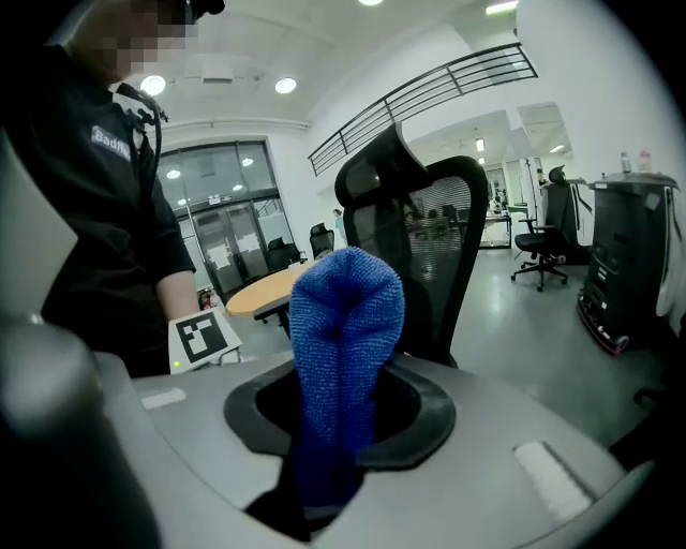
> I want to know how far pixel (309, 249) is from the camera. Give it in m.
5.036 m
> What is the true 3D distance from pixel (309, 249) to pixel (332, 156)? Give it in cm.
294.1 cm
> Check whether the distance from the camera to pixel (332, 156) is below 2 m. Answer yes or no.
No
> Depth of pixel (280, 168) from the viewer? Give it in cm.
428.8 cm
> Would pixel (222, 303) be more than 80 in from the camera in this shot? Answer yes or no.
Yes
